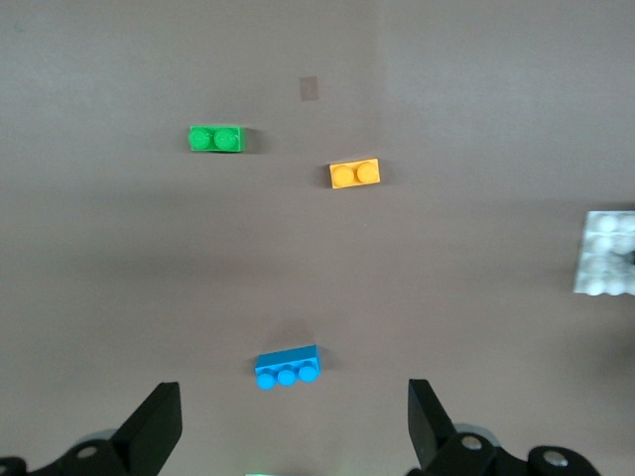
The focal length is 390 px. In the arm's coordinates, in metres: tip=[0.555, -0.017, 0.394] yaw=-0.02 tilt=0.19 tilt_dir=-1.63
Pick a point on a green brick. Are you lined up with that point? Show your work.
Green brick: at (205, 138)
Going straight down, the gripper lands at: (314, 209)
Offset right in the image ≈ -0.132 m
Offset up in the image ≈ 0.101 m
Image right, in the arm's axes = (cos(yaw), sin(yaw)) = (cos(-0.02), sin(-0.02)) = (1.000, -0.020)
Image up, in the arm's axes = (-sin(yaw), cos(yaw)) = (0.020, 1.000)
Move = offset right × image right + offset up × image up = -0.132 × (1.000, -0.020) + 0.101 × (0.020, 1.000) = (-0.130, 0.104) m
Target = tip + move = (0.555, -0.017) + (-0.130, 0.104) = (0.425, 0.087) m
Length of the move = √((-0.130)² + 0.104²) = 0.166 m
Lined up (within 0.02 m)? 0.166 ≥ 0.02, so no
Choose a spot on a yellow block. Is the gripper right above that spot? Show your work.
Yellow block: at (362, 173)
Going straight down, the gripper lands at: (314, 209)
Offset right in the image ≈ 0.062 m
Offset up in the image ≈ 0.054 m
Image right, in the arm's axes = (cos(yaw), sin(yaw)) = (cos(-0.02), sin(-0.02)) = (1.000, -0.020)
Image up, in the arm's axes = (-sin(yaw), cos(yaw)) = (0.020, 1.000)
Move = offset right × image right + offset up × image up = 0.062 × (1.000, -0.020) + 0.054 × (0.020, 1.000) = (0.063, 0.053) m
Target = tip + move = (0.555, -0.017) + (0.063, 0.053) = (0.618, 0.036) m
Length of the move = √(0.063² + 0.053²) = 0.082 m
Lined up (within 0.02 m)? 0.082 ≥ 0.02, so no
